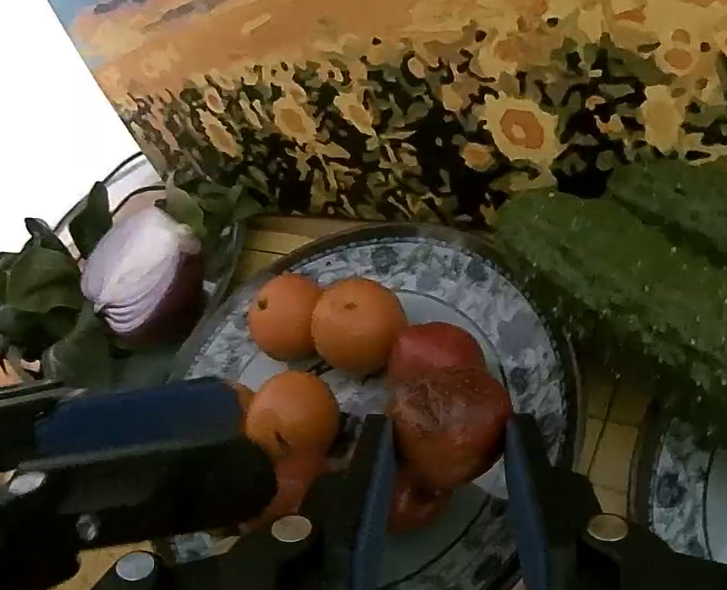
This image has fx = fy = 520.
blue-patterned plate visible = Y.
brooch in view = N.
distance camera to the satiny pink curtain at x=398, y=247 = Can't see any satiny pink curtain.
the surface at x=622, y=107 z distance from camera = 14.4cm.
